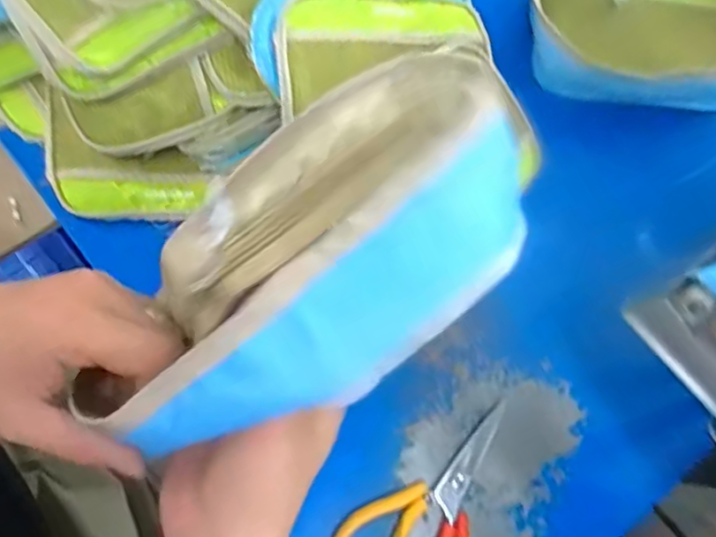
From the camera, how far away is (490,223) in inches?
9.30

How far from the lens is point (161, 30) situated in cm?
41.1

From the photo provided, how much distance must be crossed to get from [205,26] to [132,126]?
0.090 metres

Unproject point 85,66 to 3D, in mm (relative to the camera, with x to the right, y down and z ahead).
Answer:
(-189, -140, 400)

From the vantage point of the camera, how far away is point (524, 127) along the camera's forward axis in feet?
1.711

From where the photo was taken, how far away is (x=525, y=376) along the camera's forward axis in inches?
19.33

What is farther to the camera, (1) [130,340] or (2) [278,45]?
(2) [278,45]

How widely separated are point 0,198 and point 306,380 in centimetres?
40.4

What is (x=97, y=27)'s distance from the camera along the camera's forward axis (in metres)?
0.397

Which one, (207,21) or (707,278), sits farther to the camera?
(207,21)

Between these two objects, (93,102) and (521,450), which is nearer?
(93,102)

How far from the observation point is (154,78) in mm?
427

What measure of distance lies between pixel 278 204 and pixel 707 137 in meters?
0.488

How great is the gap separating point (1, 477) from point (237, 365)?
1.056 ft

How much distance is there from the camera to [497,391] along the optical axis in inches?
19.05

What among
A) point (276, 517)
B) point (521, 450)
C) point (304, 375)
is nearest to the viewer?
point (304, 375)

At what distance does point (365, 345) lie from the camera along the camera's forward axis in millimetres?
231

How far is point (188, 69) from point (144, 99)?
0.039m

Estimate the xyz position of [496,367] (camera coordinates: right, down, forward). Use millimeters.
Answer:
(109, 79, 490)

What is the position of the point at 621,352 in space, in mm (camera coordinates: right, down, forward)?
(283, 92, 684)

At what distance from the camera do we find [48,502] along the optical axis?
0.443m

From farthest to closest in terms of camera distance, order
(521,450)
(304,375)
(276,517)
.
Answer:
1. (521,450)
2. (276,517)
3. (304,375)

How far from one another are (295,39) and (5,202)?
286mm
